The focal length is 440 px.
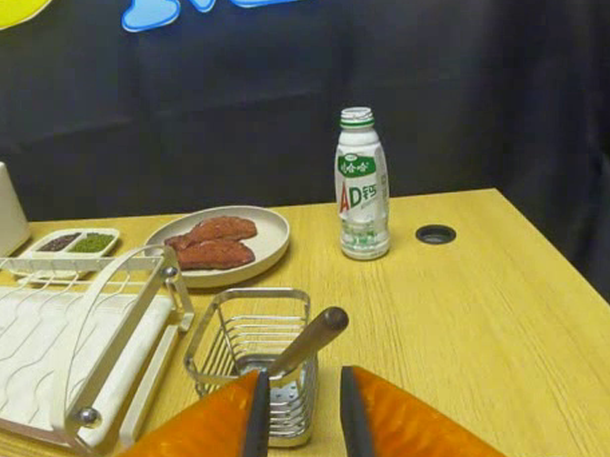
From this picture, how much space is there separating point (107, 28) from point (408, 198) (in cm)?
59.3

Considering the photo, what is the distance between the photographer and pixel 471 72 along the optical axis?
0.61m

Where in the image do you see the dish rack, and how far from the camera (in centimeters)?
(8,346), 35.6 centimeters

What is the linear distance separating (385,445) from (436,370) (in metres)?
0.24

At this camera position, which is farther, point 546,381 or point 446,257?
point 446,257

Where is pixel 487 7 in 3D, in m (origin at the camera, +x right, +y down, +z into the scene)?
(0.291, -0.396, 0.565)

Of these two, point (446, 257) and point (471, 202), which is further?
point (471, 202)

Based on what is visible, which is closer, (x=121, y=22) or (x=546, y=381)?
(x=546, y=381)

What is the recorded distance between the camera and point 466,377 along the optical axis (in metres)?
0.30

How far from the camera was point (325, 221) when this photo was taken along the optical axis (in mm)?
630

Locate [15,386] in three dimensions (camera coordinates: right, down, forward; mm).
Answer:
(-255, 167, 303)

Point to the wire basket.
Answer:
[250,346]

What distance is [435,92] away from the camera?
63.0 cm

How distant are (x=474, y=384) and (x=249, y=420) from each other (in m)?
0.24

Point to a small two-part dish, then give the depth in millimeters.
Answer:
(72, 242), 602 millimeters

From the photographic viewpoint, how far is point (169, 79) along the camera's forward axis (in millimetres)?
635

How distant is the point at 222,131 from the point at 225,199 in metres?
0.13

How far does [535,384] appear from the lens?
0.28 meters

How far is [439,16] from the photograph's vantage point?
1.894ft

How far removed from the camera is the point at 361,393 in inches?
4.98

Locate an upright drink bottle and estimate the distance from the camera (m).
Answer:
(361,186), 0.466 m
